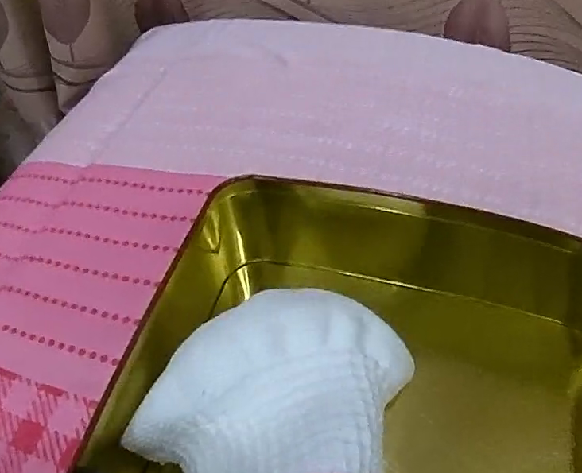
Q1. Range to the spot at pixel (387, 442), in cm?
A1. 15 cm

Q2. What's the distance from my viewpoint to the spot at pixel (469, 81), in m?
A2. 0.31 m

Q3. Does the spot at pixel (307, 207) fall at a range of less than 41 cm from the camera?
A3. Yep

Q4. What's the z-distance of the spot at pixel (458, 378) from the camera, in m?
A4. 0.16 m

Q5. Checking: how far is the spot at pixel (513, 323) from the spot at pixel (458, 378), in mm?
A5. 34 mm

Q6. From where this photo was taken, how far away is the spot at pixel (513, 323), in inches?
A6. 7 in

